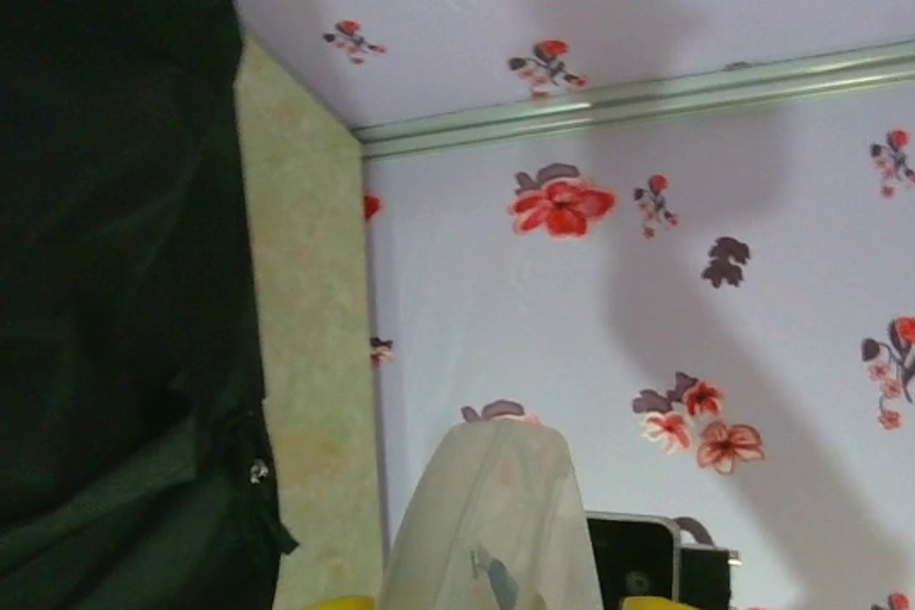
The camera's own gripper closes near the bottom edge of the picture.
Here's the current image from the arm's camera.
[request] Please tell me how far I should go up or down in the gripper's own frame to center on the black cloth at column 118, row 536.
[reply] down 120 mm
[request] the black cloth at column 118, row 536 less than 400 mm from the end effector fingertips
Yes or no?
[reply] yes
